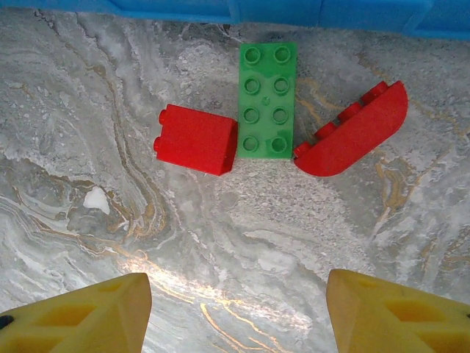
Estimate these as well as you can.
- From the camera's view, which of left or right makes the statement 'the red curved brick near x=354, y=131 lies to the ___ of the green two-by-four brick near x=267, y=99' untrue?
- Left.
- Which is horizontally closer to the image's left edge, the green two-by-four brick near x=267, y=99 or the red curved brick near x=354, y=131?
- The green two-by-four brick.
